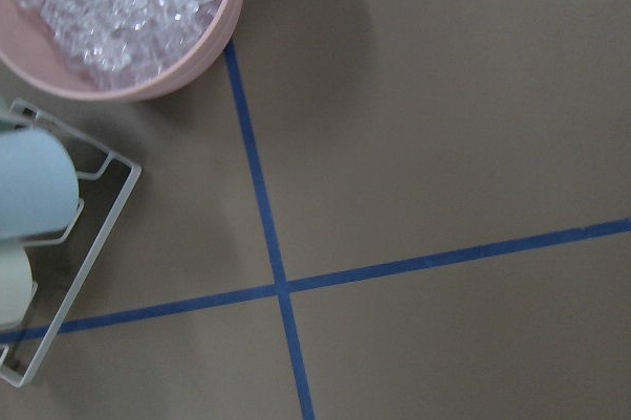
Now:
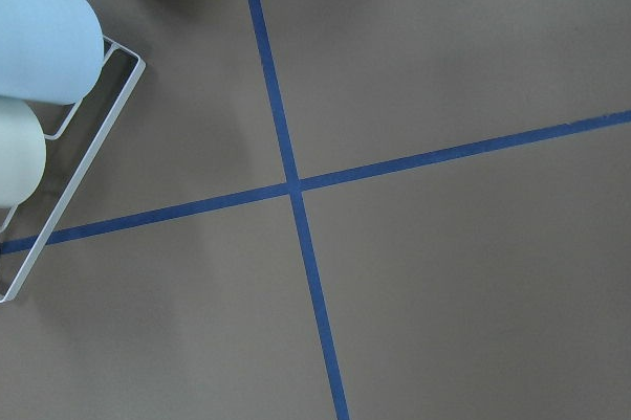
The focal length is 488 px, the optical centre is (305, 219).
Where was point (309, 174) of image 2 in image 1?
[297, 276]
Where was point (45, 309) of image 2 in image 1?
[58, 393]
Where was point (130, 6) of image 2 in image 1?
[128, 110]
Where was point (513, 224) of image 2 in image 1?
[512, 336]
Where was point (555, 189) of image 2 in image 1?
[561, 299]
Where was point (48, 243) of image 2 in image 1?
[59, 332]
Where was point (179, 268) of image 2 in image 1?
[173, 363]
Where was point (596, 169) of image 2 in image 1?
[612, 278]
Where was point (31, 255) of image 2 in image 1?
[44, 345]
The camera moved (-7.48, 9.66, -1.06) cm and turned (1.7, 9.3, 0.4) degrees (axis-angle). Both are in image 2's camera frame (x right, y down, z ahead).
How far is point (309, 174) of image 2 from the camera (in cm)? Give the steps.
In image 1: (297, 276)
Lens distortion: small
Without the rotation = (297, 276) rotated by (-1.7, -9.3, -0.4) degrees = (217, 292)
Parallax in y = 292 - 174 = 118 px
Pixels from centre = 292 - 219 = 73 px
Depth = (focal length * move down - pixels from centre * move ahead) / parallax = (488 * 9.66 - 73 * (-1.06)) / 118 = (4714.08 - (-77.38)) / 118 = 4791.46 / 118 = 40.6 cm
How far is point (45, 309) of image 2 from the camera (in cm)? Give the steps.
In image 1: (58, 393)
Lens distortion: small
Without the rotation = (58, 393) rotated by (-1.7, -9.3, -0.4) degrees = (-54, 431)
Parallax in y = 431 - 309 = 122 px
Pixels from centre = 431 - 219 = 212 px
Depth = (focal length * move down - pixels from centre * move ahead) / parallax = (488 * 9.66 - 212 * (-1.06)) / 122 = (4714.08 - (-224.72)) / 122 = 4938.8 / 122 = 40.5 cm
